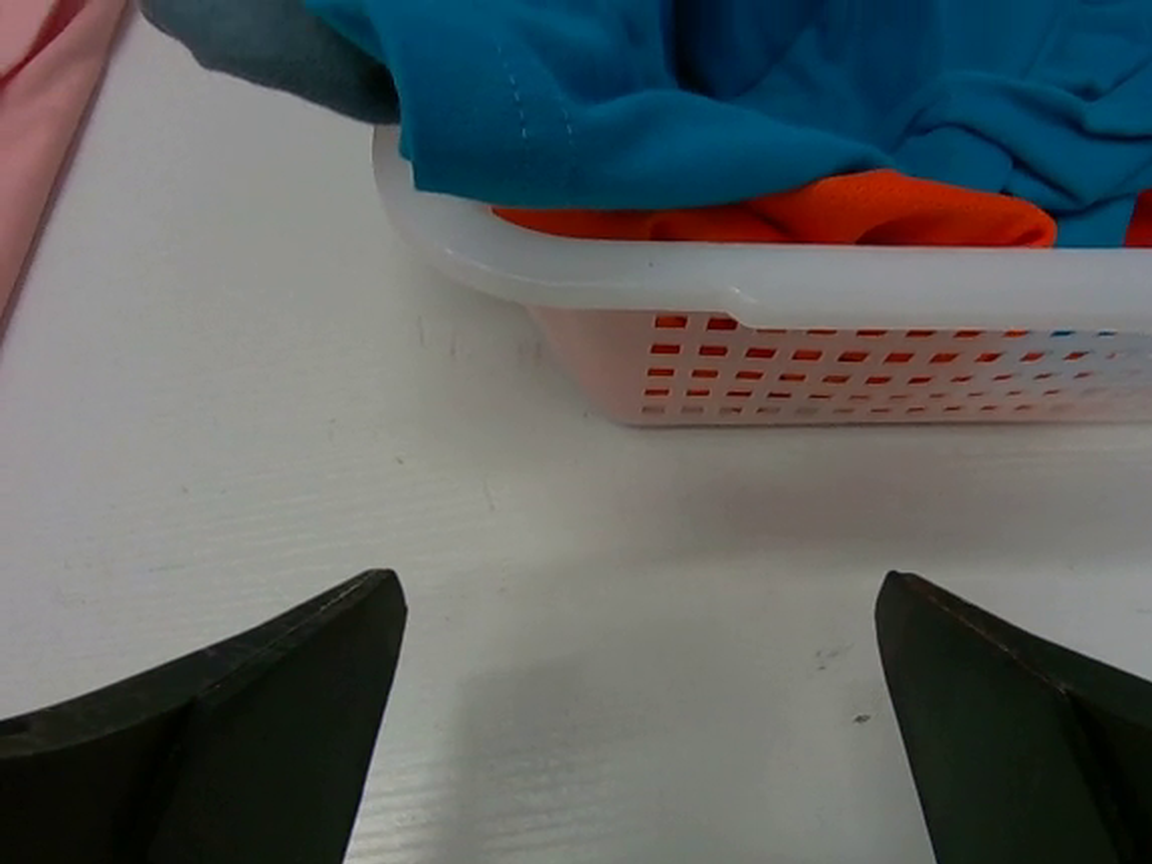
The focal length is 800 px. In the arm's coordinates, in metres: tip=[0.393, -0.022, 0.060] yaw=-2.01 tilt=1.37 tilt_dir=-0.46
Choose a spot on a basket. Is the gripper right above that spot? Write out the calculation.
Basket: pixel (676, 332)
Spot straight below the gripper: (626, 678)
Error right in the picture ≈ 0.007 m
Error up in the picture ≈ 0.053 m
Picture right, in the arm's axes = (cos(yaw), sin(yaw)) = (cos(-2.01), sin(-2.01)) = (-0.425, -0.905)
Picture up, in the arm's axes = (-sin(yaw), cos(yaw)) = (0.905, -0.425)
Move = error right × picture right + error up × picture up = 0.007 × (-0.425, -0.905) + 0.053 × (0.905, -0.425) = (0.045, -0.029) m
Goal = tip + move = (0.393, -0.022) + (0.045, -0.029) = (0.438, -0.051) m
Distance to move = √(0.045² + (-0.029)²) = 0.054 m
Lined up (within 0.02 m)? 0.054 ≥ 0.02, so no
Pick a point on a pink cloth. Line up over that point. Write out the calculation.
Pink cloth: pixel (55, 41)
Spot straight below the gripper: (626, 678)
Error right in the picture ≈ -0.217 m
Error up in the picture ≈ 0.233 m
Picture right, in the arm's axes = (cos(yaw), sin(yaw)) = (cos(-2.01), sin(-2.01)) = (-0.425, -0.905)
Picture up, in the arm's axes = (-sin(yaw), cos(yaw)) = (0.905, -0.425)
Move = error right × picture right + error up × picture up = -0.217 × (-0.425, -0.905) + 0.233 × (0.905, -0.425) = (0.303, 0.097) m
Goal = tip + move = (0.393, -0.022) + (0.303, 0.097) = (0.696, 0.075) m
Distance to move = √(0.303² + 0.097²) = 0.318 m
Lined up before moving (within 0.02 m)? 0.318 ≥ 0.02, so no
